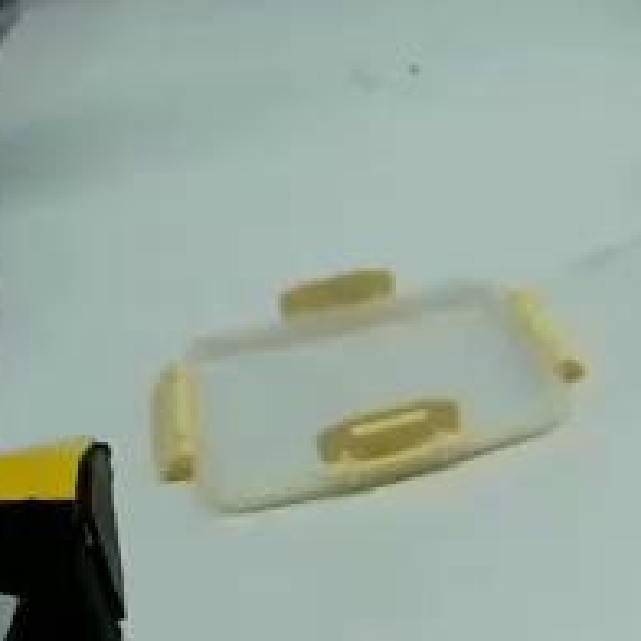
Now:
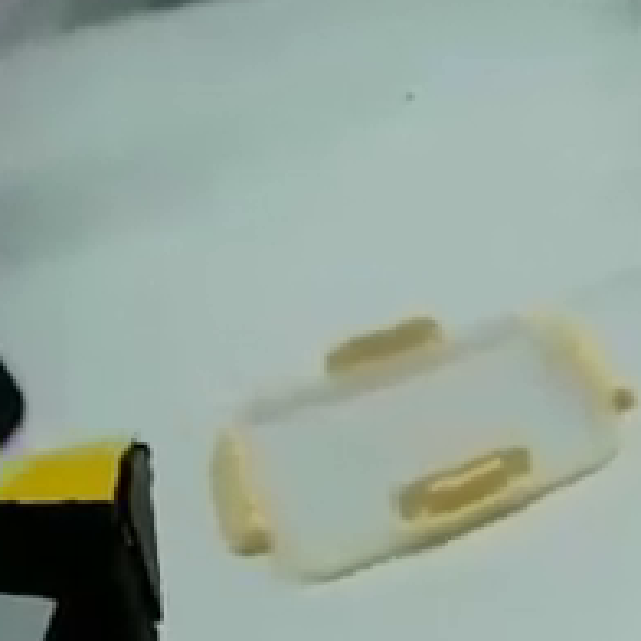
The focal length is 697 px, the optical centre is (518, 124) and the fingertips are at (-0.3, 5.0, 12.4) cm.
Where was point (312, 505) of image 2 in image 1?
[240, 440]
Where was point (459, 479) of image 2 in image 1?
[379, 425]
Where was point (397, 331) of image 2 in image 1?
[347, 281]
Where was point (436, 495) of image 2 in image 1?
[357, 440]
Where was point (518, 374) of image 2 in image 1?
[469, 337]
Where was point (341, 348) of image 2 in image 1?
[293, 291]
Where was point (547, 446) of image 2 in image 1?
[482, 406]
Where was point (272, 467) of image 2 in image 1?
[207, 400]
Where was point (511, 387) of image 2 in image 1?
[461, 347]
